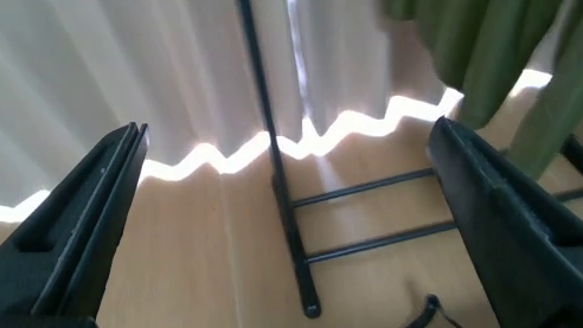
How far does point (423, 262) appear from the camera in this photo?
0.876 metres

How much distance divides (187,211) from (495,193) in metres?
0.970

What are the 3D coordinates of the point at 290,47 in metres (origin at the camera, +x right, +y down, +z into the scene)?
(-0.002, -0.279, 0.918)

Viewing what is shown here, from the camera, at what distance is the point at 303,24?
873 millimetres

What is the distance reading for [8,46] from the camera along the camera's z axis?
0.764m

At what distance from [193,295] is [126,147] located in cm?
81.1

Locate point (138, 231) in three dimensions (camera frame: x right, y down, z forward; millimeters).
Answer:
(-416, 183, 1017)

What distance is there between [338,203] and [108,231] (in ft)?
2.879

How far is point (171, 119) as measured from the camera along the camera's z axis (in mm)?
1011

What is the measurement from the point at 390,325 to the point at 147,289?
56.0cm

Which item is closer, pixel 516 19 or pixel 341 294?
pixel 516 19

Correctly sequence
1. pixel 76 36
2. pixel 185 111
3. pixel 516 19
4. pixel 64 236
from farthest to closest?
pixel 185 111, pixel 76 36, pixel 516 19, pixel 64 236

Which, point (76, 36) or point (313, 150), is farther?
point (313, 150)

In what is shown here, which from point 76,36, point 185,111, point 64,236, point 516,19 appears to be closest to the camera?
point 64,236

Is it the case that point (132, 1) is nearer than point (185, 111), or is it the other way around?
point (132, 1)

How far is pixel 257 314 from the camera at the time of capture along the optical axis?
2.779 ft

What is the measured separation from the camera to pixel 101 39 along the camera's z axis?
0.801 m

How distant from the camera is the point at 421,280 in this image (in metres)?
0.854

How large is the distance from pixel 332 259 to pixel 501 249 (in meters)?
0.794

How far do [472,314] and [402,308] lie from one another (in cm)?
13.2

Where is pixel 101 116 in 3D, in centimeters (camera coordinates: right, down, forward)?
(-49.1, -12.3, 95.2)

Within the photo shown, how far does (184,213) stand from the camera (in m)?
1.031

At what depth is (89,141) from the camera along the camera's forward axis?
1004 mm
